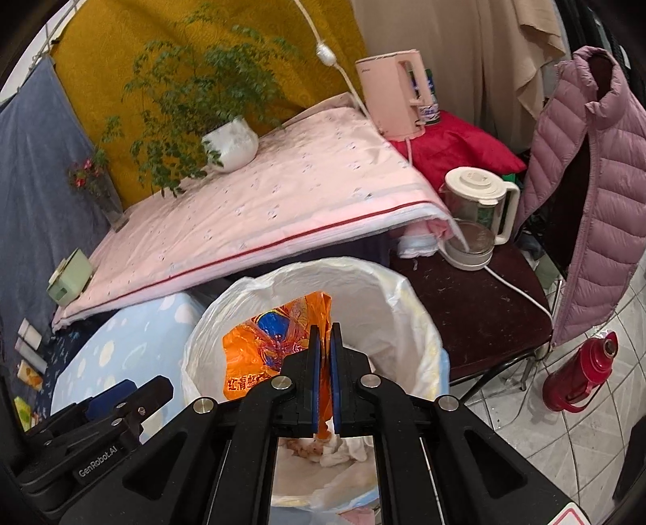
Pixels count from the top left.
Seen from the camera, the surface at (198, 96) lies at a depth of 445 millimeters.
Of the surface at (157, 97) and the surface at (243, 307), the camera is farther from the surface at (157, 97).
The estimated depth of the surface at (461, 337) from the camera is 435 millimeters.
